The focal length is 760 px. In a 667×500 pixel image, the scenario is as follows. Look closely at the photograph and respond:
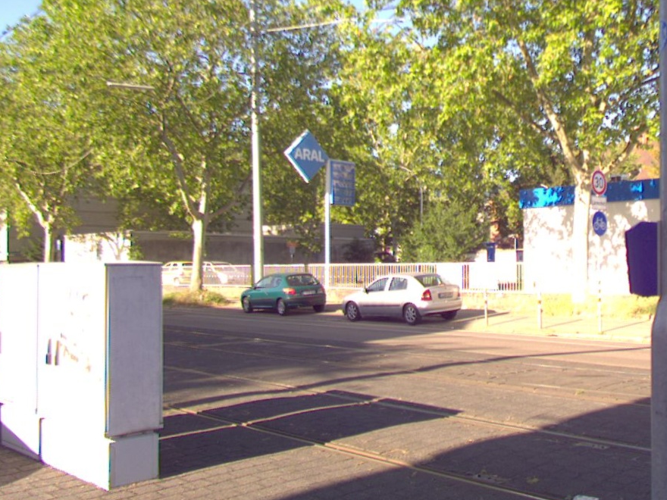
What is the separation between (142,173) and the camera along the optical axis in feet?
111

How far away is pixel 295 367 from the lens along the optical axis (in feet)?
35.5

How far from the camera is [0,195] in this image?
168 feet

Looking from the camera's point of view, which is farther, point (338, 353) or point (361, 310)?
point (361, 310)

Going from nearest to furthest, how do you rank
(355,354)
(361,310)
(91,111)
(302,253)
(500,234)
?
(355,354), (361,310), (91,111), (302,253), (500,234)

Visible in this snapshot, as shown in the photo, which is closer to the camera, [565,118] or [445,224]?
[565,118]

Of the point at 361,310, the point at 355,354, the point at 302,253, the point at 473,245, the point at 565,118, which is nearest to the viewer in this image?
the point at 355,354

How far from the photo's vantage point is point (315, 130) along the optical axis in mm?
35448

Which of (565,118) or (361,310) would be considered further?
(361,310)

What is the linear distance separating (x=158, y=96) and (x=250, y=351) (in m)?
21.5

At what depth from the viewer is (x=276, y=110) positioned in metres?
33.7

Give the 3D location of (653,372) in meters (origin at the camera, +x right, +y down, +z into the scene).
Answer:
(4.04, 1.52, 9.02)

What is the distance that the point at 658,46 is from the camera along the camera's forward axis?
1.78m

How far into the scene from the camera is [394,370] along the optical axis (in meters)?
10.1

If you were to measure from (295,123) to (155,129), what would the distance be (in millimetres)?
8229

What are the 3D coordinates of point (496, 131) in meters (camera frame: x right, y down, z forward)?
(5.82, -4.12, 26.35)

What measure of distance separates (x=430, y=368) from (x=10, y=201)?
46187 mm

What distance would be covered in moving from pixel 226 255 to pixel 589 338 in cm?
3770

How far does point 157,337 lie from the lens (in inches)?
205

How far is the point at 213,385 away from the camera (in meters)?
9.45

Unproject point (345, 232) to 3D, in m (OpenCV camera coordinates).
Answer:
(1.11, -1.34, 58.80)

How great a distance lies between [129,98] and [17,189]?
20052 millimetres

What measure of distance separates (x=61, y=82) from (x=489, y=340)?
2094 cm
